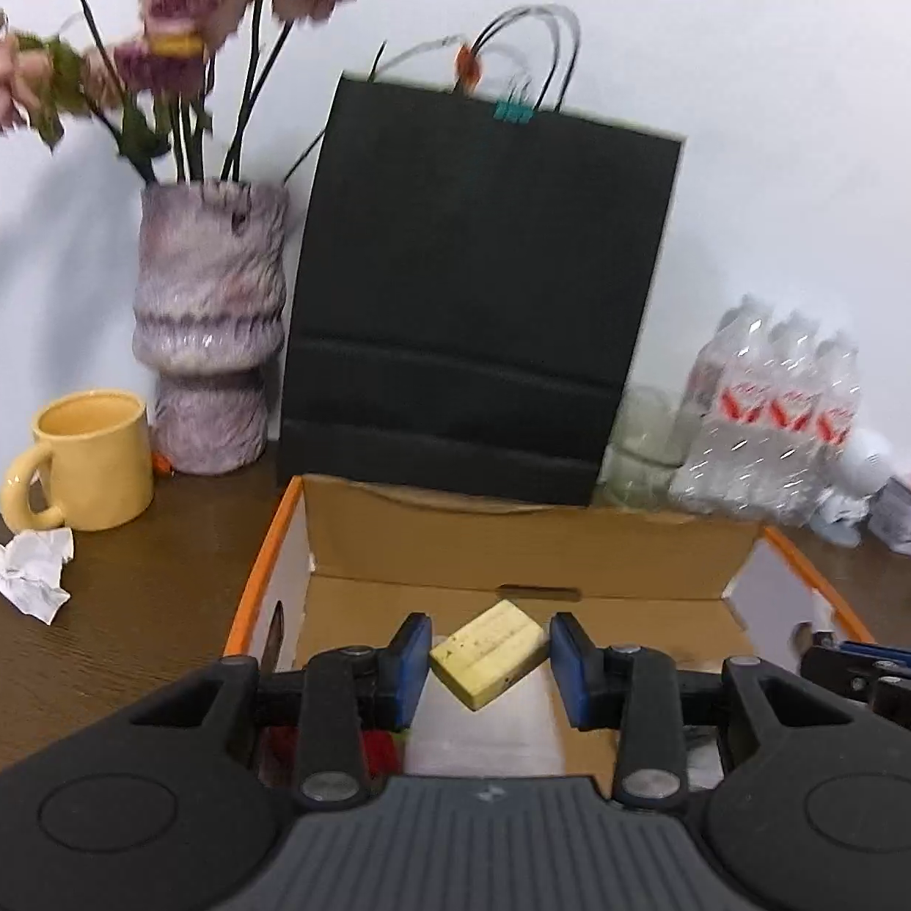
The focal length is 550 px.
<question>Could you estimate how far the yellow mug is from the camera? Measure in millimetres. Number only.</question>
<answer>300</answer>
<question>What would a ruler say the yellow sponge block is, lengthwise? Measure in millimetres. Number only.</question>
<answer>28</answer>
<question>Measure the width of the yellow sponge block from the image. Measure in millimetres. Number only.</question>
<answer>20</answer>
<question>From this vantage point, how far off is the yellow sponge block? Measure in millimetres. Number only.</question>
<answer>136</answer>
